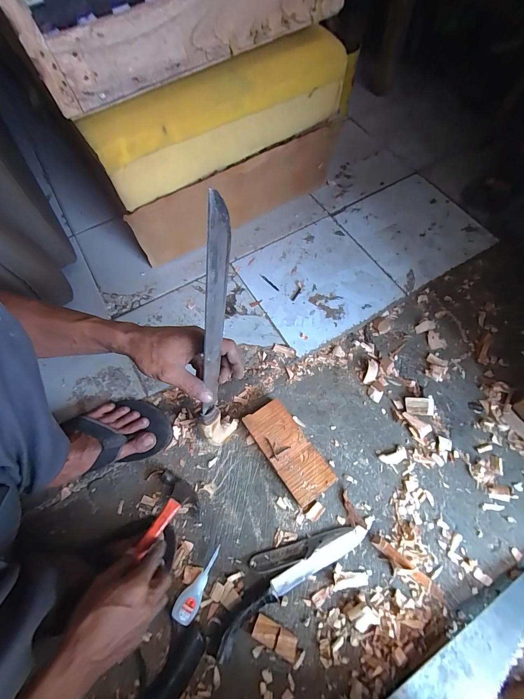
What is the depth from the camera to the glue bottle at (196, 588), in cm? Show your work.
Opposite edges: (220, 547), (175, 622)
Physical size across the view: about 13.7 cm
Apparent size = sqrt((220 - 175)^2 + (622 - 547)^2) = 87 px
Focal length: about 310 px
Depth = focal length * physical size / apparent size = 310 * 13.7 / 87 = 48.8 cm
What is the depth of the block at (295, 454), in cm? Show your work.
Opposite edges: (261, 407), (321, 493)
Physical size across the view: about 19.1 cm
Apparent size = sqrt((321 - 261)^2 + (493 - 407)^2) = 105 px
Depth = focal length * physical size / apparent size = 310 * 19.1 / 105 = 56.4 cm
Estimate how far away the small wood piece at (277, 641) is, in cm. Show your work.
Opposite edges: (253, 625), (296, 653)
Physical size across the view: about 7.5 cm
Apparent size = sqrt((296 - 253)^2 + (653 - 625)^2) = 51 px
Depth = focal length * physical size / apparent size = 310 * 7.5 / 51 = 45.6 cm
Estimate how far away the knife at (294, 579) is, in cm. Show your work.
Opposite edges: (215, 657), (364, 528)
Physical size across the view: about 30.3 cm
Apparent size = sqrt((364 - 215)^2 + (657 - 528)^2) = 197 px
Depth = focal length * physical size / apparent size = 310 * 30.3 / 197 = 47.7 cm
